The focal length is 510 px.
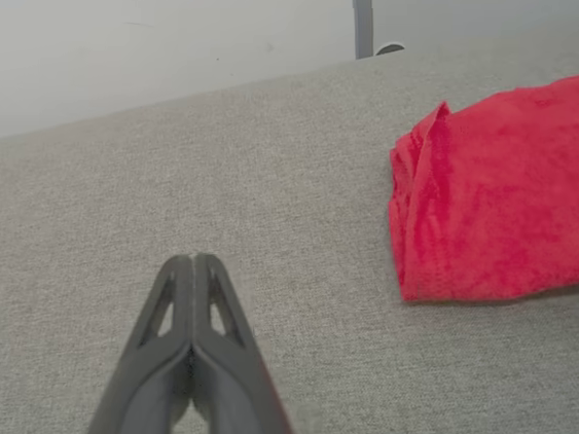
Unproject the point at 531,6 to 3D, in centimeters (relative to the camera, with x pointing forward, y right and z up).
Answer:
(69.4, 29.6, 26.3)

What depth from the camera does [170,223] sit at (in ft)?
0.904

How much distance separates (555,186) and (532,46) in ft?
0.731

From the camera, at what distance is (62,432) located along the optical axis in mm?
191

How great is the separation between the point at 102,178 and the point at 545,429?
267 millimetres

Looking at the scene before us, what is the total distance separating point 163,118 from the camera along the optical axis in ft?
1.285

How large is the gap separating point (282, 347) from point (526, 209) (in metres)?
0.113

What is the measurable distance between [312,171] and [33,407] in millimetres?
191

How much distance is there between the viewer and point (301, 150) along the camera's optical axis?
0.317 metres

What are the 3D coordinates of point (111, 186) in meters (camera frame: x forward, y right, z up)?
(0.313, -0.115, 0.020)

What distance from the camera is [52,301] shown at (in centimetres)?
24.1

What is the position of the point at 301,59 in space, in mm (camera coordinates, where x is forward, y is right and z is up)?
(630, 13, 193)

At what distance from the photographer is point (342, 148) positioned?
12.37 inches

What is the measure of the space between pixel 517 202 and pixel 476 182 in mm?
19

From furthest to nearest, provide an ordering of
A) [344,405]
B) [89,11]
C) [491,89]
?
[89,11] → [491,89] → [344,405]

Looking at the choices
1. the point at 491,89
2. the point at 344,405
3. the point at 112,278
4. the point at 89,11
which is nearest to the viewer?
the point at 344,405

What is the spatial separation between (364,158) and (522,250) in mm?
111

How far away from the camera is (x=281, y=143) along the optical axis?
32.9cm

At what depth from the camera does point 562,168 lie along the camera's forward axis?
23.2 cm

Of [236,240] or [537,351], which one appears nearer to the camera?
[537,351]

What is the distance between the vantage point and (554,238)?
21.5 centimetres

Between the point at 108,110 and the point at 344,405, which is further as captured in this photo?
the point at 108,110

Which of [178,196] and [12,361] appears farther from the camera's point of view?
[178,196]
